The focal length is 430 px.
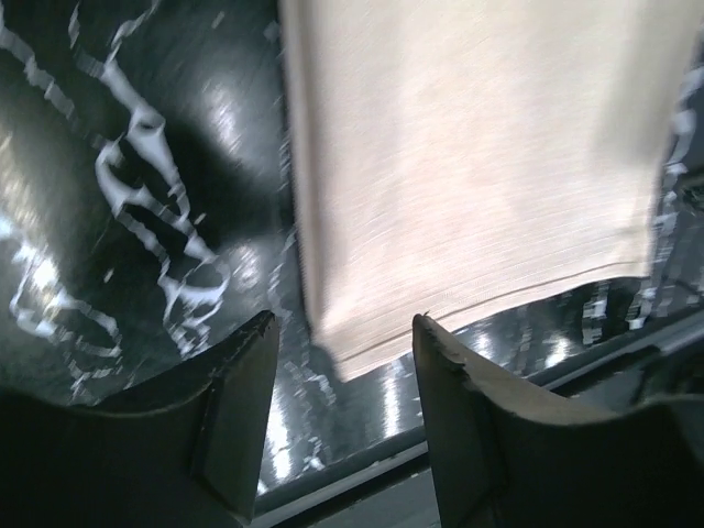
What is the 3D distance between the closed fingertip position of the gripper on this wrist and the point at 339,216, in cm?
6.0

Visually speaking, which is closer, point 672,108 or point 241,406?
point 241,406

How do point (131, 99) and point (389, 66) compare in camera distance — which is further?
point (389, 66)

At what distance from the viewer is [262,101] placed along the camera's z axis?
0.163 m

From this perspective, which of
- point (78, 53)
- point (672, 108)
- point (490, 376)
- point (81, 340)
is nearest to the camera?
point (490, 376)

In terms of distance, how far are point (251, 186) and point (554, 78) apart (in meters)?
0.166

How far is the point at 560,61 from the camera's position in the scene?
0.712 ft

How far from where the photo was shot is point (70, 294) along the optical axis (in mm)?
157

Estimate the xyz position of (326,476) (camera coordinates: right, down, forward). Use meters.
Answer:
(-0.017, 0.129, 0.264)

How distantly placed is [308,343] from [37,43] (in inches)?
6.10

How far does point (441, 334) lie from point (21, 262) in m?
0.143

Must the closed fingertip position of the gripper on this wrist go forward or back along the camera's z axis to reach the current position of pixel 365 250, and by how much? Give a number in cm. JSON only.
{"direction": "forward", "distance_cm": 5.2}

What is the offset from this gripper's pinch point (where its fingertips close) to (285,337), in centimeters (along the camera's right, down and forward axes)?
(-3.1, 1.4, 5.8)

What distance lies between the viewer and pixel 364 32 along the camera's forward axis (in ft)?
0.551

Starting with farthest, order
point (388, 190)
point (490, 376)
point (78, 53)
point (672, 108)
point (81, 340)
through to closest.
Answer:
point (672, 108)
point (388, 190)
point (81, 340)
point (78, 53)
point (490, 376)

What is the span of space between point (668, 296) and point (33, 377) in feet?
1.488

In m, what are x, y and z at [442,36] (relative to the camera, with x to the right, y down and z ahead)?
(0.038, -0.099, 0.183)

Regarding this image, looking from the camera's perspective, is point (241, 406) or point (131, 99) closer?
point (241, 406)

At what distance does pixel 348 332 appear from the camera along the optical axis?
0.653 ft

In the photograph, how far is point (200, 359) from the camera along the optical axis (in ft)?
0.321

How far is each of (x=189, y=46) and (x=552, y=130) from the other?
18.6 centimetres

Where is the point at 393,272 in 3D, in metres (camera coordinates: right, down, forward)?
(0.020, 0.002, 0.213)

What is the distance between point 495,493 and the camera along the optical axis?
0.066 meters

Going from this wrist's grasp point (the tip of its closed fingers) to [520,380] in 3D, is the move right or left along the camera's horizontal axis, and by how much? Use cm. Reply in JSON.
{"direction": "right", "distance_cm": 3.7}

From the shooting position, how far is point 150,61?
0.466 ft

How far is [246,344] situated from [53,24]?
0.114m

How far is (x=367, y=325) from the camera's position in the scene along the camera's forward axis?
0.206 m
